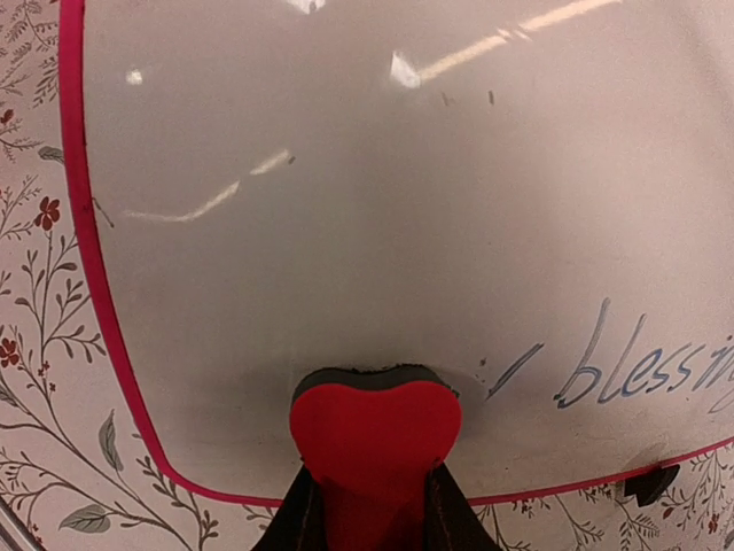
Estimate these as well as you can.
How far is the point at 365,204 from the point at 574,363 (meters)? 0.079 m.
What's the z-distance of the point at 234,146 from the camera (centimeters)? 6.6 cm.
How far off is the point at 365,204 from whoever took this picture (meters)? 0.074 m.
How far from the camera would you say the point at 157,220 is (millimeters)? 72 mm.
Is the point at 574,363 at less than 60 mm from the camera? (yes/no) No.
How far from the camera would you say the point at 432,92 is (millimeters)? 64 mm.
